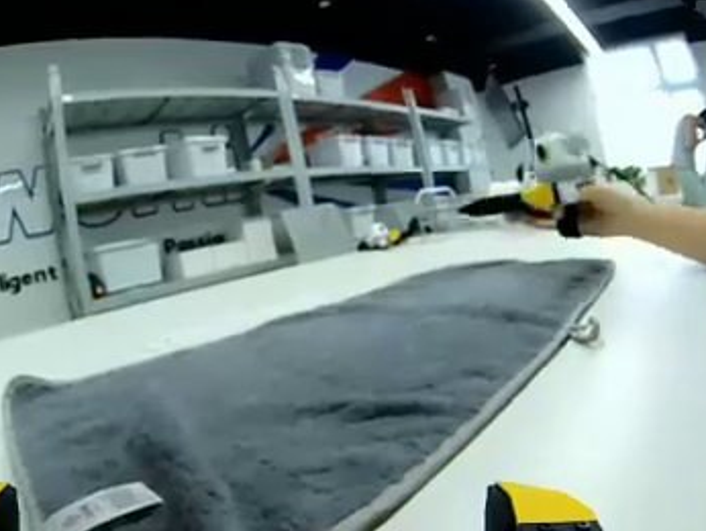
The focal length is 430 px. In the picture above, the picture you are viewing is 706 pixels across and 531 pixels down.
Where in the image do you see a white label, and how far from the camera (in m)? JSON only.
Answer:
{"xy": [103, 513], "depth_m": 0.135}

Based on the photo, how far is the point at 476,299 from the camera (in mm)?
465

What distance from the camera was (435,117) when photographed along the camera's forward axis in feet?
14.66

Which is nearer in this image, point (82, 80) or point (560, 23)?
point (82, 80)

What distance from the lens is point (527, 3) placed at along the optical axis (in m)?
3.68

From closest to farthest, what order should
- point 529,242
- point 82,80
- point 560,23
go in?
point 529,242 < point 82,80 < point 560,23

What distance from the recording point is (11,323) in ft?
6.50

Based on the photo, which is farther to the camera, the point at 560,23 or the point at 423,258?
the point at 560,23

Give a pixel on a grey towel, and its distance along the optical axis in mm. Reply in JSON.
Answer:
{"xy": [282, 415], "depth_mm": 239}

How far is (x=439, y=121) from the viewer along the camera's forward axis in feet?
15.39

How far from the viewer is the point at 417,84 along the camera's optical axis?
5198 mm

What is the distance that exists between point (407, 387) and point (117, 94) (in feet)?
7.93

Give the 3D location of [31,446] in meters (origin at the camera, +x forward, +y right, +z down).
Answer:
(0.199, -0.197, 0.114)

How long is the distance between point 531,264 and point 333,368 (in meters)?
0.46

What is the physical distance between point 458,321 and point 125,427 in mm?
296

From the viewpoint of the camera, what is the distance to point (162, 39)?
9.267 feet

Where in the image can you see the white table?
(649,425)

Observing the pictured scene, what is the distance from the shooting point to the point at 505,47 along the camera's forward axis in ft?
15.86

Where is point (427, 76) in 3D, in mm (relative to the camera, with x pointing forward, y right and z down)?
(5406, 1108, -2514)

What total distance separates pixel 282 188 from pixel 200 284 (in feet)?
4.51
